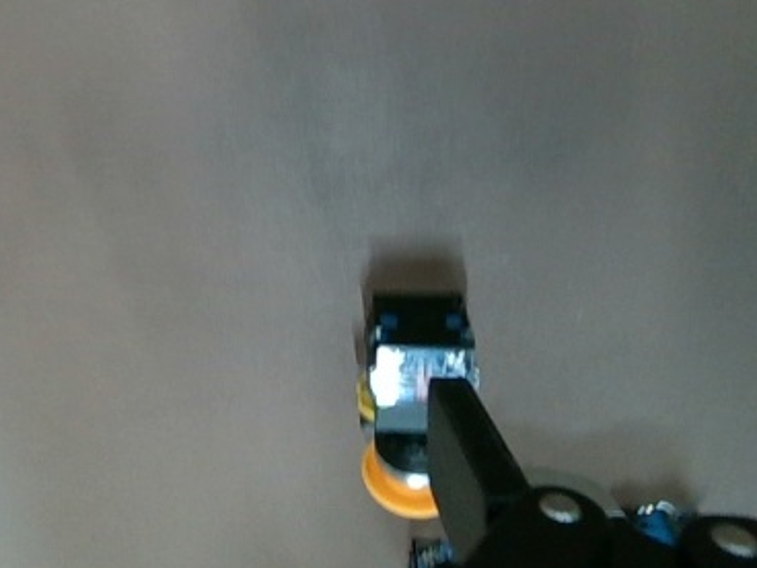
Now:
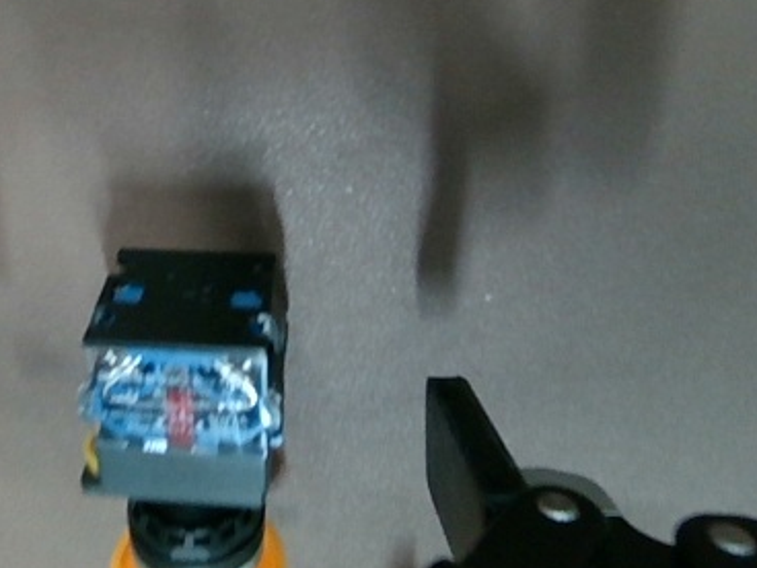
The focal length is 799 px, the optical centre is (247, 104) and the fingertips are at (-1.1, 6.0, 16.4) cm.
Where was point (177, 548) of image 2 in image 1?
[414, 455]
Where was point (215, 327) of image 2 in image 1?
[441, 336]
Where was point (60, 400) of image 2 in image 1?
[331, 364]
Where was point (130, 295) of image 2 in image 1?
[390, 319]
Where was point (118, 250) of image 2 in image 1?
[373, 291]
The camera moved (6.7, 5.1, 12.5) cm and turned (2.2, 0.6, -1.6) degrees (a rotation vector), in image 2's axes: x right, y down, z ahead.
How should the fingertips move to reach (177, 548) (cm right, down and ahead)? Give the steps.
In image 1: (414, 455)
Lens distortion: small
With the camera's turn undone = (414, 455) rotated by (-2.2, -0.6, 1.6) degrees = (398, 496)
Parallax in x = 398 - 177 = 221 px
Pixels from centre = 398 - 247 = 151 px
Depth = (focal length * move right - pixels from centre * move ahead) / parallax = (799 * 6.7 - 151 * 12.5) / 221 = (5353.3 - 1887.5) / 221 = 3465.8 / 221 = 15.7 cm
Right of the camera = (x - centre x) * depth / focal length = (177 - 247) * 15.7 / 799 = -1.4 cm
Down from the camera = (y - centre y) * depth / focal length = (548 - 104) * 15.7 / 799 = 8.7 cm
From the fingertips = (right, down, depth) - fingertips = (-1.4, 8.7, 15.7) - (-1.1, 6.0, 16.4) = (-0.3, 2.7, -0.7) cm
Between the fingers? no
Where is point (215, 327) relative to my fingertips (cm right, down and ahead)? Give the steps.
In image 1: (441, 336)
Lens distortion: small
With the camera's turn undone = (441, 336) rotated by (-2.2, -0.6, 1.6) degrees = (427, 374)
Parallax in x = 427 - 215 = 212 px
Pixels from centre = 427 - 247 = 180 px
Depth = (focal length * move right - pixels from centre * move ahead) / parallax = (799 * 6.7 - 180 * 12.5) / 212 = (5353.3 - 2250) / 212 = 3103.3 / 212 = 14.6 cm
Right of the camera = (x - centre x) * depth / focal length = (215 - 247) * 14.6 / 799 = -0.6 cm
Down from the camera = (y - centre y) * depth / focal length = (327 - 104) * 14.6 / 799 = 4.1 cm
From the fingertips = (right, down, depth) - fingertips = (-0.6, 4.1, 14.6) - (-1.1, 6.0, 16.4) = (0.5, -1.9, -1.8) cm
Between the fingers? no
